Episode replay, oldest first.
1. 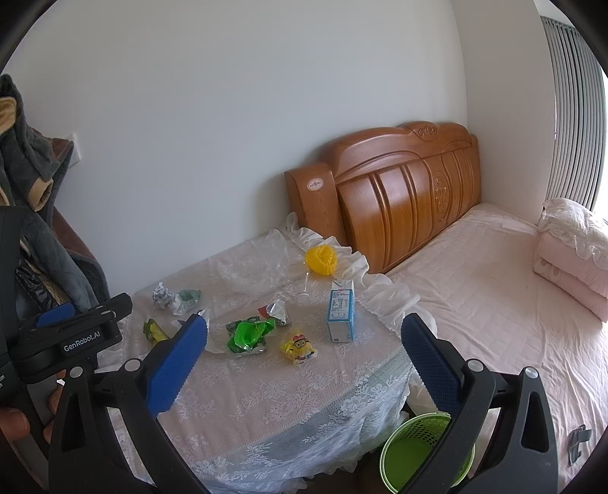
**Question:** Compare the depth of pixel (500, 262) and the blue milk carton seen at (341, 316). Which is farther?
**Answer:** pixel (500, 262)

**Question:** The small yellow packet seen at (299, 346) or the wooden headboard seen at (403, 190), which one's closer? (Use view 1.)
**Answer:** small yellow packet

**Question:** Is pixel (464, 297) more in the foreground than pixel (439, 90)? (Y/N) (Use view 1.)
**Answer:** Y.

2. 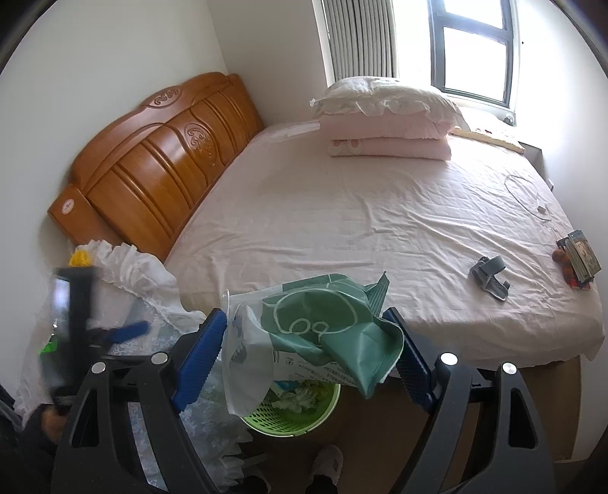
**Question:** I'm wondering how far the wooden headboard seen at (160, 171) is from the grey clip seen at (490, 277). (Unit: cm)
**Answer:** 126.2

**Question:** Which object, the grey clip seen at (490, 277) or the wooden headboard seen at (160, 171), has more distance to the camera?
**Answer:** wooden headboard

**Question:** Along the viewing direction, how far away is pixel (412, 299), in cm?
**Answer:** 56.1

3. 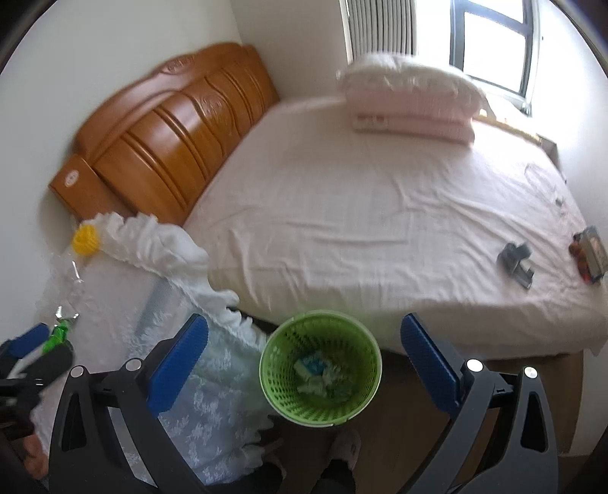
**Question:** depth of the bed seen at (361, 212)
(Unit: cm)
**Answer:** 71.4

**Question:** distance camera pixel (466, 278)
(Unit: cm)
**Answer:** 51.5

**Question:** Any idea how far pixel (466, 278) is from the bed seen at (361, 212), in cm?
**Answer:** 37.5

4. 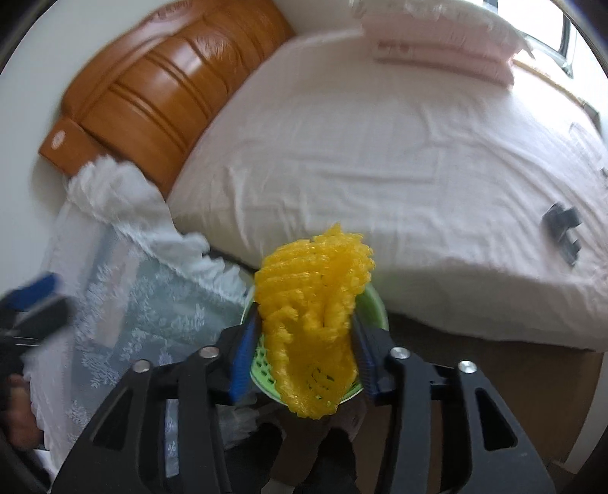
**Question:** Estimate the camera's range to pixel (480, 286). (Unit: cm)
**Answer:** 35.2

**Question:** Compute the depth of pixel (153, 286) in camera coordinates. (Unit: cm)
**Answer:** 29.2

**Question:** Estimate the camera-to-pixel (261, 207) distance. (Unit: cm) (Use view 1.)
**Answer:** 76.1

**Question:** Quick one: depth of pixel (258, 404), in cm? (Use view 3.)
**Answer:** 52.5

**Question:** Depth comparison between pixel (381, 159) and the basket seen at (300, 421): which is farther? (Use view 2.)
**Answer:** pixel (381, 159)

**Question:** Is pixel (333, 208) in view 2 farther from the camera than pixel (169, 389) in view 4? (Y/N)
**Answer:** Y.

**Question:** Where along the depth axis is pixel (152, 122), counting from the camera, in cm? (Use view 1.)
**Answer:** 47.9

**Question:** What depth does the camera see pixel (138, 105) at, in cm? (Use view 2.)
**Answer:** 72.6

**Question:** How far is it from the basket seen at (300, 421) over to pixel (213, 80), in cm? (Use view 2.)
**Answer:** 175.3

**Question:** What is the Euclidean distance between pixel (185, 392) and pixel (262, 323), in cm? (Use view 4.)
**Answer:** 5.9

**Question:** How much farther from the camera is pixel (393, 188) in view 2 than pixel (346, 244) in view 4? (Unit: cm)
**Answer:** 76.2

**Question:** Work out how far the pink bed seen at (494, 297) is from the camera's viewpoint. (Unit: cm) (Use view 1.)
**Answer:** 72.5

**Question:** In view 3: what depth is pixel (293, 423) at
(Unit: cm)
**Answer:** 78.7

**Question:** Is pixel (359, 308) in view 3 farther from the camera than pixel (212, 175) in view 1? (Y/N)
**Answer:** N.

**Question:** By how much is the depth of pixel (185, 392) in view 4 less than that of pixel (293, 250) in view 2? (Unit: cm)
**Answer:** 70.2

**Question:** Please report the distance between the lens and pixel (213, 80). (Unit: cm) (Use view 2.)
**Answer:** 108.7

